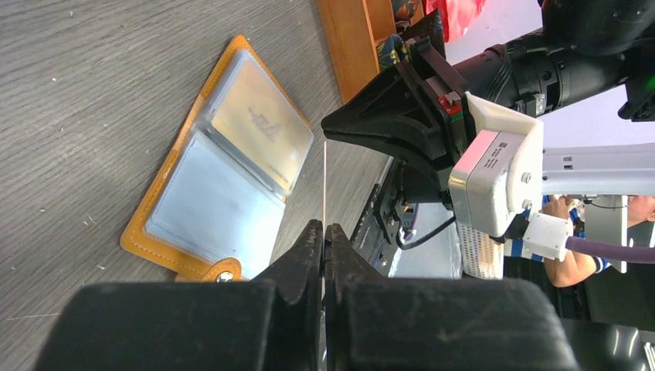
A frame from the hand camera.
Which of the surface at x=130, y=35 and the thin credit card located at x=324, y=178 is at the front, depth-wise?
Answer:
Should be the surface at x=130, y=35.
